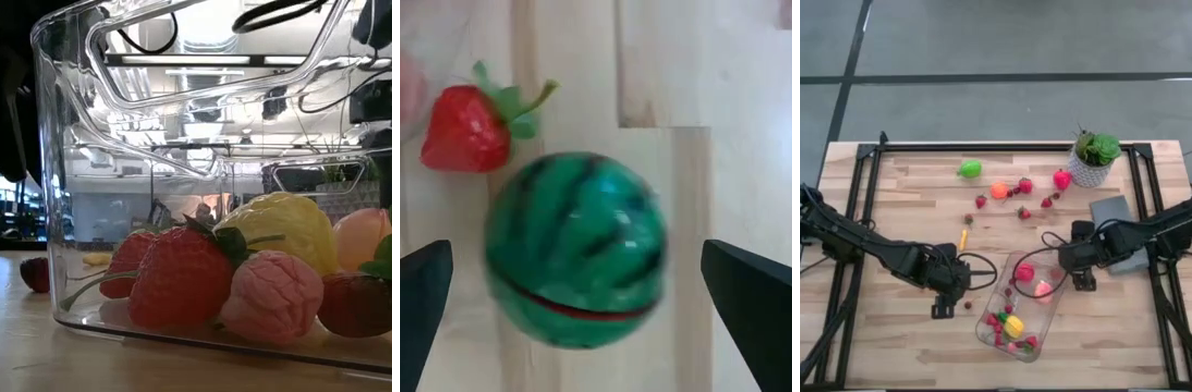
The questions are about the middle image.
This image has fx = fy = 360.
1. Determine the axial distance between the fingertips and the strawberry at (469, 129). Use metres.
0.020 metres.
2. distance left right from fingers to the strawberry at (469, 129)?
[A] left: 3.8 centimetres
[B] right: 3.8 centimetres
[A]
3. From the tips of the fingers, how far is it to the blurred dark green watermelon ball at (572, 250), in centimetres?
1.1 centimetres.
